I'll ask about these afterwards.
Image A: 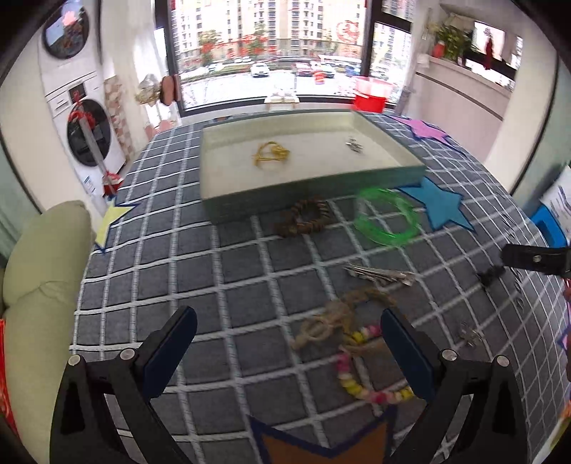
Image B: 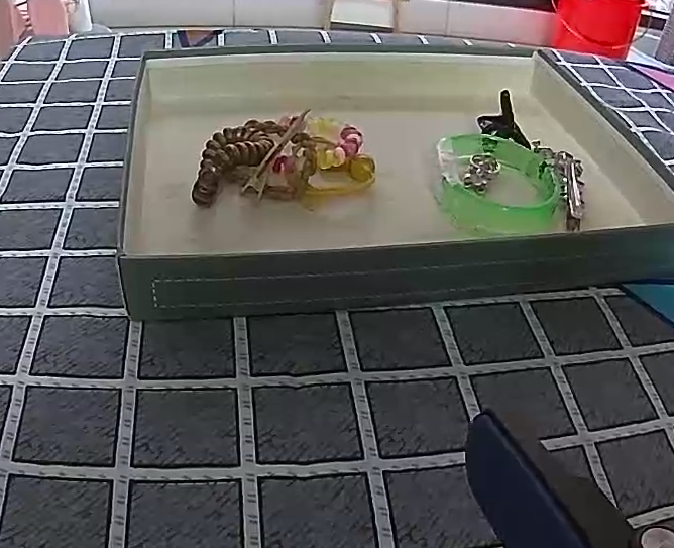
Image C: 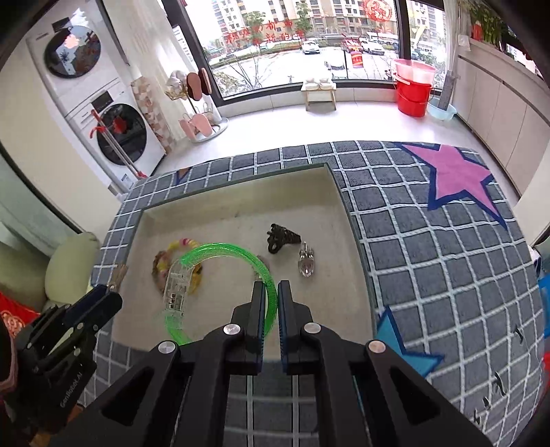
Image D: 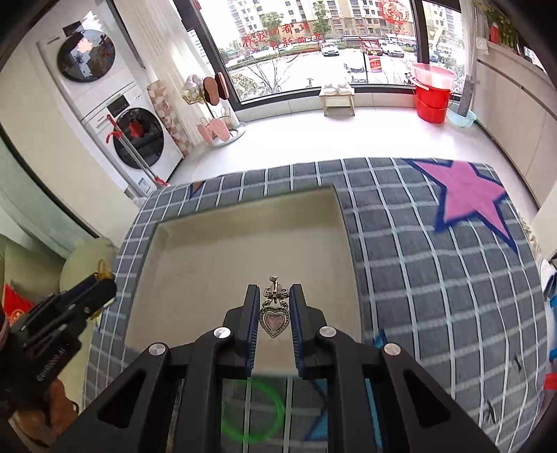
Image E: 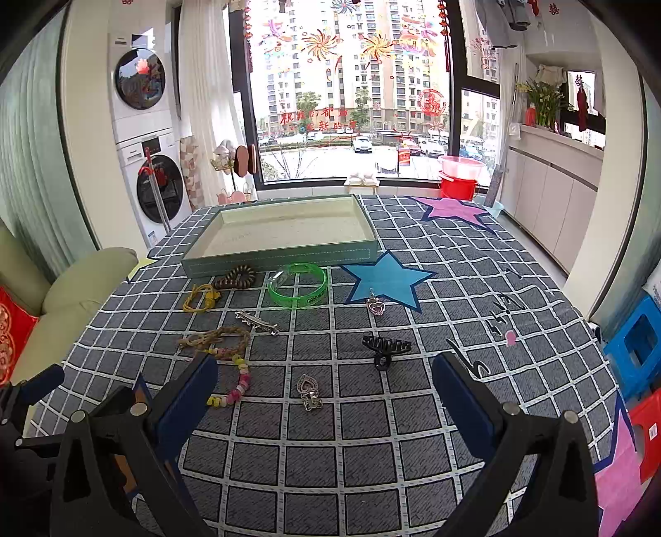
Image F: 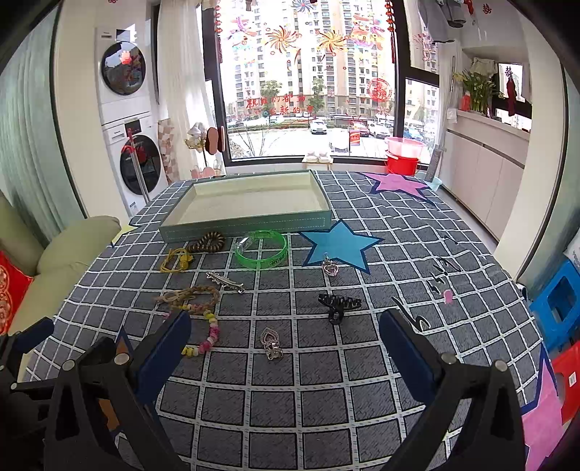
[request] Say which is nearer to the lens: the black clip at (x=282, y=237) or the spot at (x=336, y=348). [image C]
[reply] The spot at (x=336, y=348), it seems.
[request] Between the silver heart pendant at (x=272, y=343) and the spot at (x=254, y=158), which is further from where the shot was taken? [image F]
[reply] Probably the spot at (x=254, y=158).
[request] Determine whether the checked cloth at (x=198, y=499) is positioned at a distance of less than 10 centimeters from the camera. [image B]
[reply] No.
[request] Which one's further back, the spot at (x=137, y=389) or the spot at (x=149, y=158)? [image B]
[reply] The spot at (x=149, y=158), I'd say.
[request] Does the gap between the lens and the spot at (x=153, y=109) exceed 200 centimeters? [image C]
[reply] No.
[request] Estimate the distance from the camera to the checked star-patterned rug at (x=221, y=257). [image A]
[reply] Maybe 19.2 centimeters.
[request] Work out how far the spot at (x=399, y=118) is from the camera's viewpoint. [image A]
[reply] Maybe 45.4 centimeters.
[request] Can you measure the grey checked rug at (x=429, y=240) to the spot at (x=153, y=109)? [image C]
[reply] Around 191.1 centimeters, point to point.
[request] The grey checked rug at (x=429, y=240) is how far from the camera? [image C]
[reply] 19.1 centimeters or so.
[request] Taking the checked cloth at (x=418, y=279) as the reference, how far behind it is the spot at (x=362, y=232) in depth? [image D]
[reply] 5.4 centimeters.
